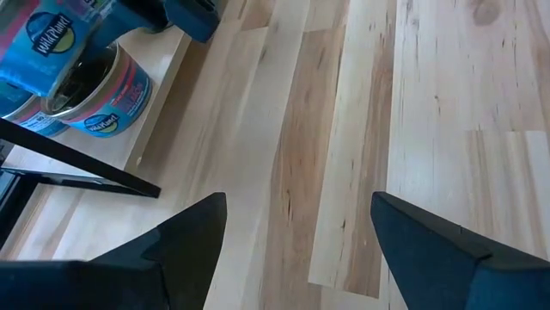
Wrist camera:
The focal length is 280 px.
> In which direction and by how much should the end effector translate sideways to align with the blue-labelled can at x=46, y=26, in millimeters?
163 millimeters left.
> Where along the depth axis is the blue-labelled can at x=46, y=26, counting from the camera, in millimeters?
183 millimeters.
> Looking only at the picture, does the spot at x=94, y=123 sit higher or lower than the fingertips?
Higher.
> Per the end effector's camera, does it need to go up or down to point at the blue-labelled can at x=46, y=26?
Up.
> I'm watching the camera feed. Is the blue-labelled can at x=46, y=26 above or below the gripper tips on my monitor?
Above.
